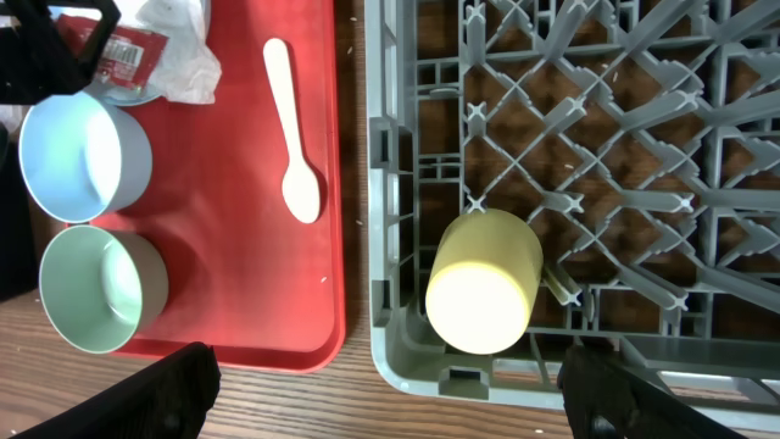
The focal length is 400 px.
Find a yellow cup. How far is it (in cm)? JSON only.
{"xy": [485, 274], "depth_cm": 19.8}
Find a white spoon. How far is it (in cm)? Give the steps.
Position in the image: (299, 182)
Endpoints: (270, 39), (307, 222)
Size in the image = √((307 - 270)² + (222 - 39)²) = 187 px
Real size ≈ 15.9 cm
Depth = focal length · real size / size in the image = 400 · 15.9 / 187 = 34.0 cm
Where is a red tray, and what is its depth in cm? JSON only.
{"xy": [252, 262], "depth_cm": 36.5}
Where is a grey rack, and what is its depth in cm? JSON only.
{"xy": [695, 361], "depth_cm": 24.5}
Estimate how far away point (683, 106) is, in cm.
20.6
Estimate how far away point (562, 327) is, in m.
0.30
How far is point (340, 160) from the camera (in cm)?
33.8
